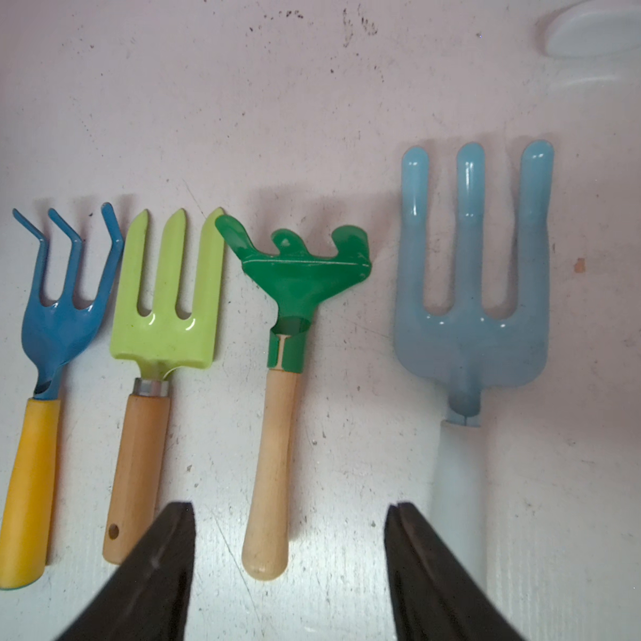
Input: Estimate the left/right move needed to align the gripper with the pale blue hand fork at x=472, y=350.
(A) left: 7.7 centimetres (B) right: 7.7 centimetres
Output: B
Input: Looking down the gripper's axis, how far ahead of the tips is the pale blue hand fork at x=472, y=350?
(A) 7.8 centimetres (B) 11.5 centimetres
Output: A
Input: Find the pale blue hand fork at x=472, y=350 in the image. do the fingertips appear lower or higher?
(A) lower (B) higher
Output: A
